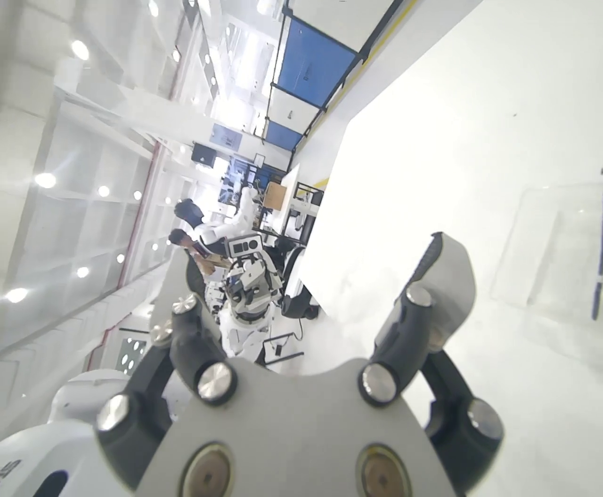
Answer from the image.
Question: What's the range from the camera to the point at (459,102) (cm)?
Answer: about 30.1 centimetres

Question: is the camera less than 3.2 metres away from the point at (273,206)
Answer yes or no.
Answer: yes

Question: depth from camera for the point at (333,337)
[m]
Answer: about 1.798 metres

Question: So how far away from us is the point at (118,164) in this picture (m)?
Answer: about 3.788 metres

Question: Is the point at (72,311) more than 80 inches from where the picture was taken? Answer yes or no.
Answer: yes

